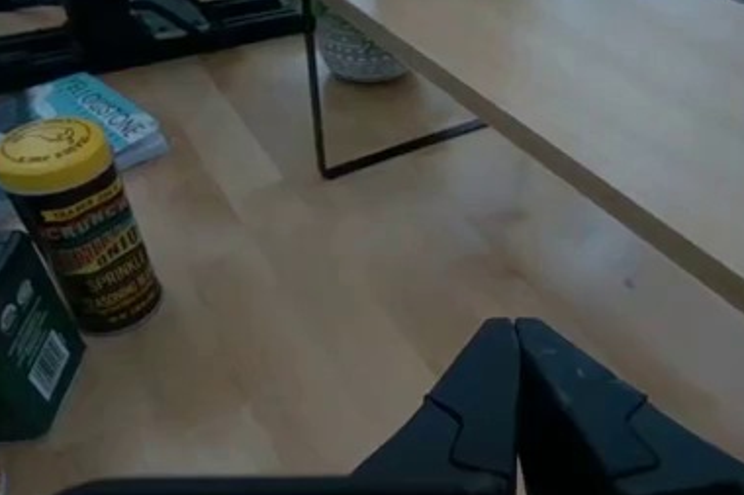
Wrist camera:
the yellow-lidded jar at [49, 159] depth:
27.9 cm
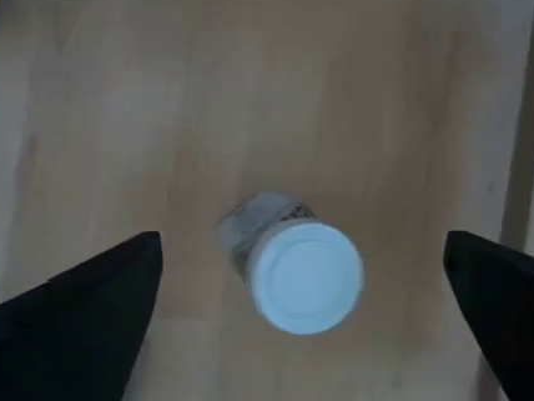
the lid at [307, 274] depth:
16.3 cm
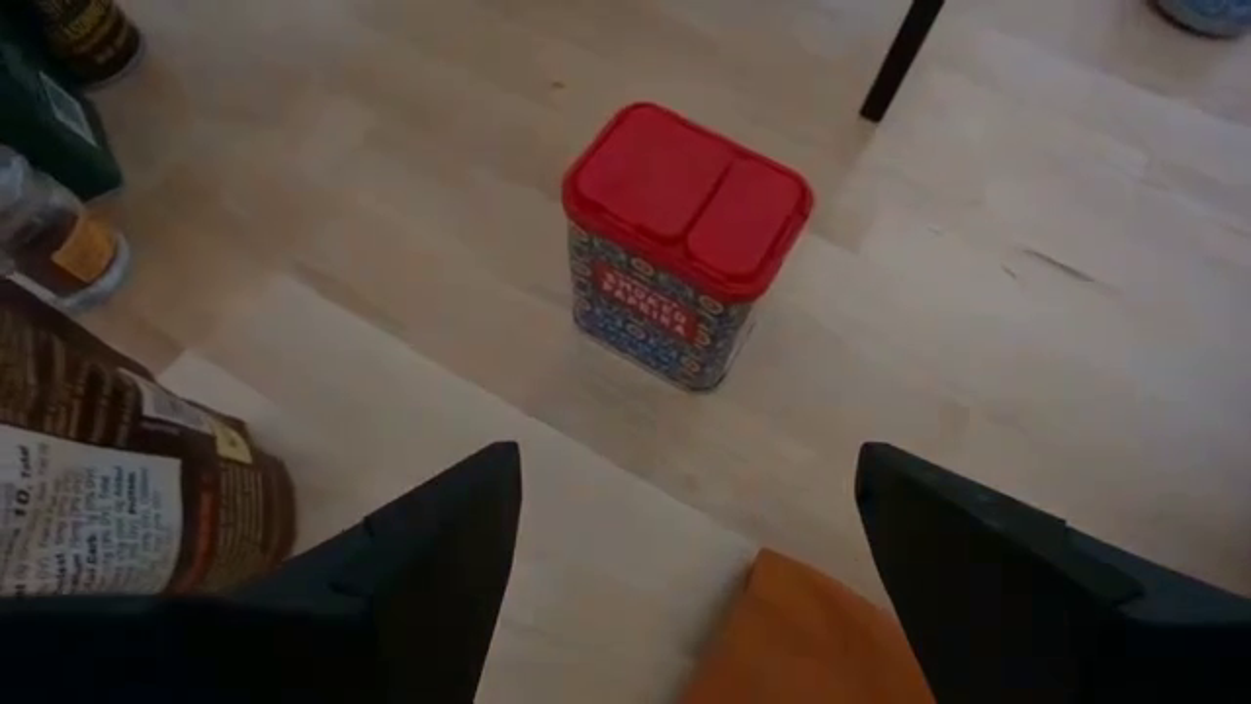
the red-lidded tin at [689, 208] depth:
18.1 cm
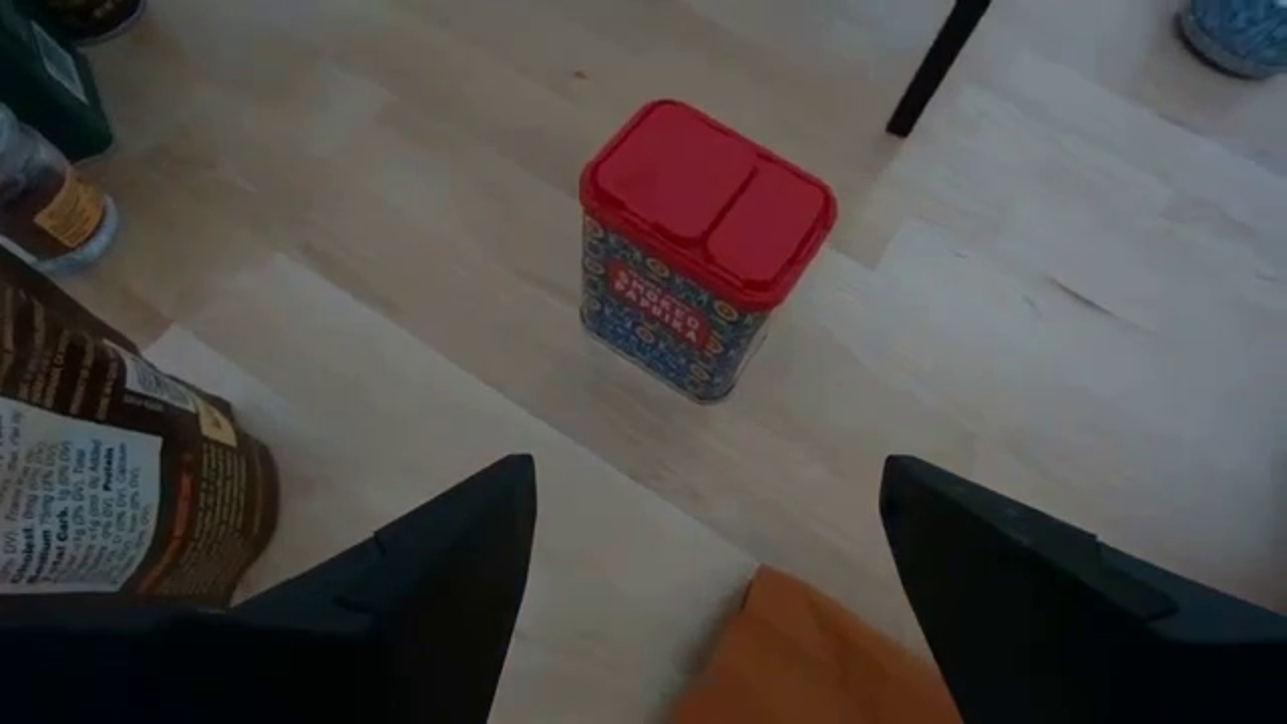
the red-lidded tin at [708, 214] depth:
18.1 cm
